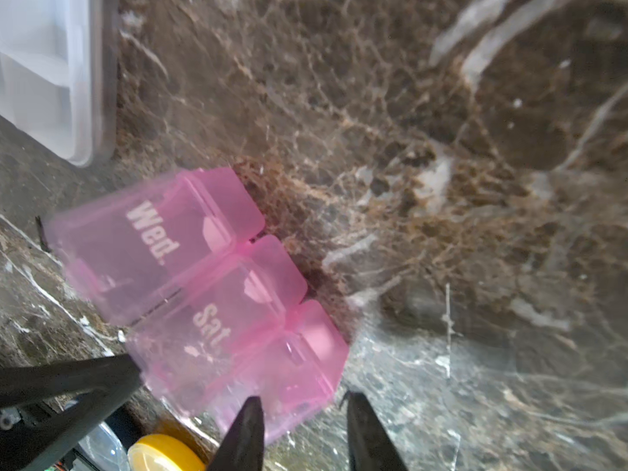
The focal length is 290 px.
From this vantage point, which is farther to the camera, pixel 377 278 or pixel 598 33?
pixel 377 278

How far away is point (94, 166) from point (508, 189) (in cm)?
17.2

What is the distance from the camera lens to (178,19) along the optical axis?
99 millimetres

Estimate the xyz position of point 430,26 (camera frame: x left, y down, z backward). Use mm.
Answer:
(-28, -48, -75)

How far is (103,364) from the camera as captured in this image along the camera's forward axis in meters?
0.111

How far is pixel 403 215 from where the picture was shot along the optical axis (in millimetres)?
92

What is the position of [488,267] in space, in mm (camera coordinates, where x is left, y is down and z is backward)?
(-51, 9, -88)

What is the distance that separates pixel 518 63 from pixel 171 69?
0.352 ft

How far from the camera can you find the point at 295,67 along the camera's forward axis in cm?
9.0

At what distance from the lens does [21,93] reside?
11.7 cm

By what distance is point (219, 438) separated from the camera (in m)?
0.182

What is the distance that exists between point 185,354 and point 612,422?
128mm

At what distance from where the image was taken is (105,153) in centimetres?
12.6

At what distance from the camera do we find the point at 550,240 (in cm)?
8.0

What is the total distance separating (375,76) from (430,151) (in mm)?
25

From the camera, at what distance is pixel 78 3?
0.313 ft

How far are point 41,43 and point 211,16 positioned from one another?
0.257 feet

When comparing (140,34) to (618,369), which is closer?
(618,369)

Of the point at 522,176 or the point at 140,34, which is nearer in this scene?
the point at 522,176

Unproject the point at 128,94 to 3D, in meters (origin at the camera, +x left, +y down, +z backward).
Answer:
(0.076, -0.053, -0.118)

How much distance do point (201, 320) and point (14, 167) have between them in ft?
0.584
